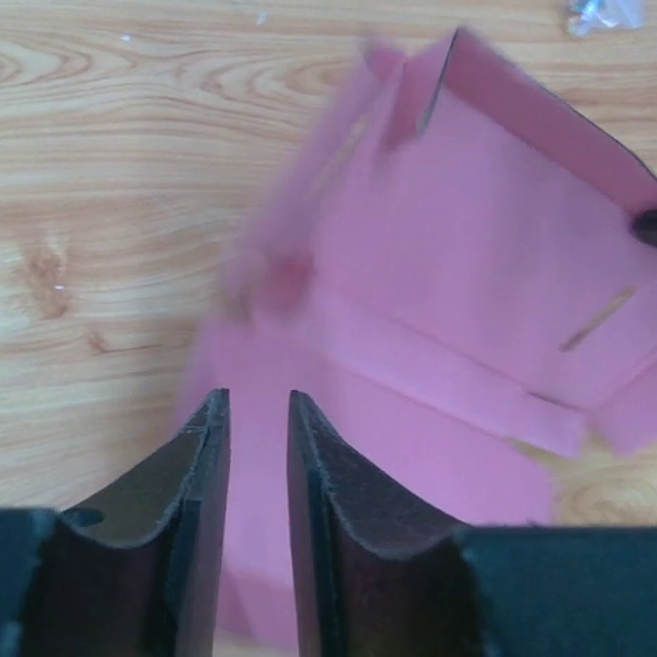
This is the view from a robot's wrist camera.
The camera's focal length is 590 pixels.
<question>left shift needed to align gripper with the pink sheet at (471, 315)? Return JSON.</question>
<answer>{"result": false}</answer>
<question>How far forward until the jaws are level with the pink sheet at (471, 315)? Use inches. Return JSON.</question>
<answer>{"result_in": 2.5}</answer>
